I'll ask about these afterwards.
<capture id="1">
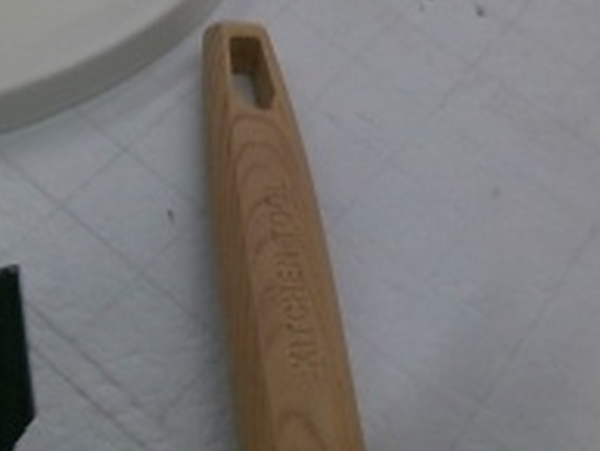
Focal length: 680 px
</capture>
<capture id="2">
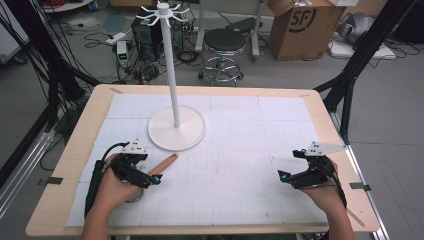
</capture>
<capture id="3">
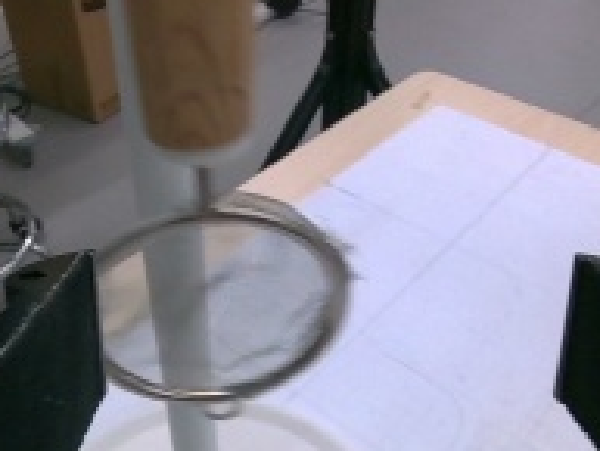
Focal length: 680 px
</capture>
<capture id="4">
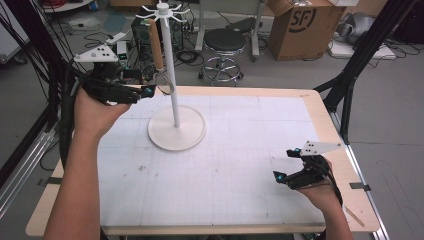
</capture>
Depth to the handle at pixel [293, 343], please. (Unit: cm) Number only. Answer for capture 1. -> 11.8
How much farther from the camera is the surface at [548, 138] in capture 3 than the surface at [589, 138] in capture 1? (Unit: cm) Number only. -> 55.4
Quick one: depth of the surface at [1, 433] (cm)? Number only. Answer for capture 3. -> 6.8
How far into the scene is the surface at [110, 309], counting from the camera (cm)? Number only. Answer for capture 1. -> 13.8
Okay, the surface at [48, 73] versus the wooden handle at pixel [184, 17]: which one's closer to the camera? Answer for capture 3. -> wooden handle at pixel [184, 17]
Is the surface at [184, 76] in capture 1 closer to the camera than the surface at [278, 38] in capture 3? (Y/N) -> Y
